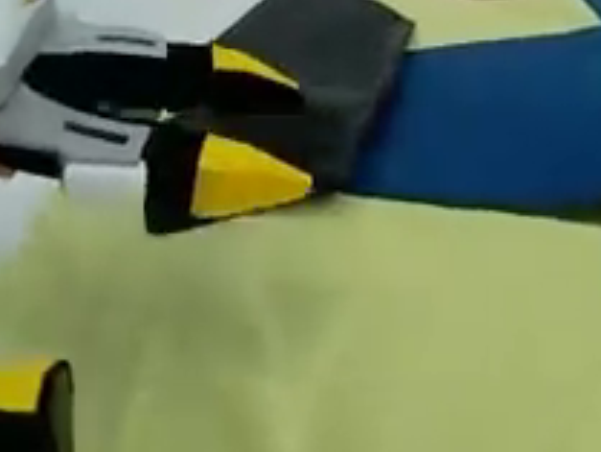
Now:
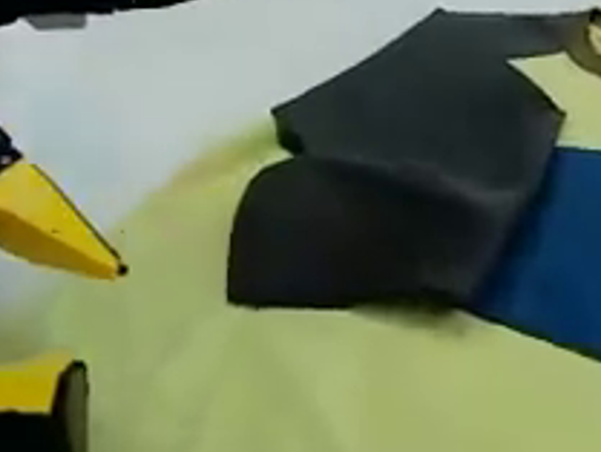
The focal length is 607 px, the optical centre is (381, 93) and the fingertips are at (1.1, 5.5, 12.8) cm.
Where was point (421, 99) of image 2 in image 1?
[286, 38]
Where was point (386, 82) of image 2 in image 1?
[257, 32]
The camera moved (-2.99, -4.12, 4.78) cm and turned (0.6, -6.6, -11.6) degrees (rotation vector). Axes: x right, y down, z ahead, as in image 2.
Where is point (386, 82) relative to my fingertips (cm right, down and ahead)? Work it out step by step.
In image 1: (257, 32)
Lens distortion: small
Without the rotation = (257, 32) rotated by (-0.6, 6.6, 11.6) degrees = (342, 23)
Shift in y = 23 - 82 = -59 px
Pixels from centre = 23 - 93 = -70 px
Depth = (focal length × move down - pixels from centre × move ahead) / shift = (607 × (-4.12) - (-70) × 4.78) / (-59) = (-2500.84 - (-334.6)) / (-59) = -2166.24 / (-59) = 36.7 cm
Right of the camera = (x - centre x) × depth / focal length = (386 - 381) × 36.7 / 607 = 0.3 cm
Down from the camera = (y - centre y) × depth / focal length = (82 - 93) × 36.7 / 607 = -0.7 cm
From the fingertips = (right, down, depth) - fingertips = (0.3, -0.7, 36.7) - (1.1, 5.5, 12.8) = (-0.8, -6.2, 23.9) cm
Between the fingers? no
